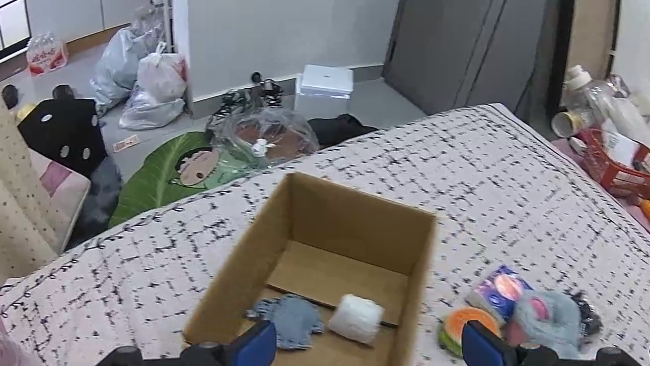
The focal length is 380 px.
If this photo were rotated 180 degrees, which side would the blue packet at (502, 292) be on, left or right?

Left

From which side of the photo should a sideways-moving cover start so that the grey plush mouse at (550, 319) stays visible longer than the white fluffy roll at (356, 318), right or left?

Left

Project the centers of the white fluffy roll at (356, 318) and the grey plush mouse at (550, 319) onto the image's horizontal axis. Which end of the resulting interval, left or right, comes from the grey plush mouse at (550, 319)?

Right

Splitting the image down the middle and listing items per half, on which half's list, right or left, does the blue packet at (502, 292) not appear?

Left

